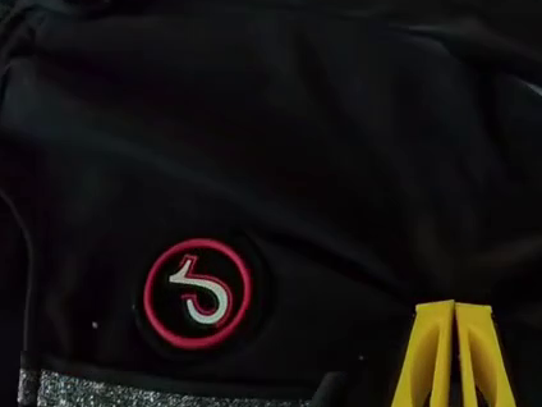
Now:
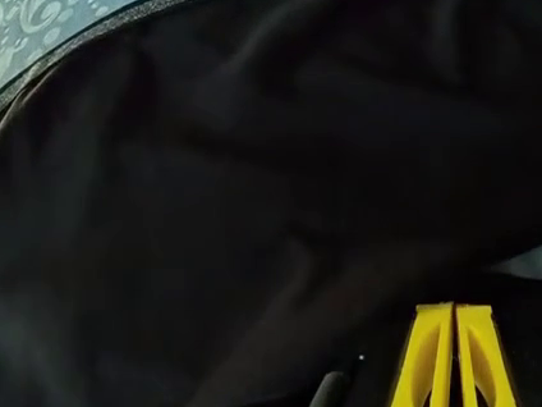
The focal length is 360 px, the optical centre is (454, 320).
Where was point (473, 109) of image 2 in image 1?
out of view
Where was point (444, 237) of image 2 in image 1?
[538, 56]
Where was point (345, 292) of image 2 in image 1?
[496, 37]
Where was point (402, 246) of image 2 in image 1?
[519, 46]
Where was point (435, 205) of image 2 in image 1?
[535, 45]
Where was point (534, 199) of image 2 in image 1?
out of view
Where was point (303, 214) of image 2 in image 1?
[474, 8]
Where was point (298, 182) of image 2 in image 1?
out of view
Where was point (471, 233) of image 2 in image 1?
out of view
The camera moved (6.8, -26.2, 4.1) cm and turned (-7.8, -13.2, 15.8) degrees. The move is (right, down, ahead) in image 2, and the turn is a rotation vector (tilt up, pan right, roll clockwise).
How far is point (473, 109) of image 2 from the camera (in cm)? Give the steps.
Same point in image 1: out of view, so can't triangulate
Depth by eye ≈ 21.0 cm
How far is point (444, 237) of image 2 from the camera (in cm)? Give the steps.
Same point in image 1: (538, 56)
Lens distortion: too large to triangulate
Depth by eye ≈ 19.1 cm
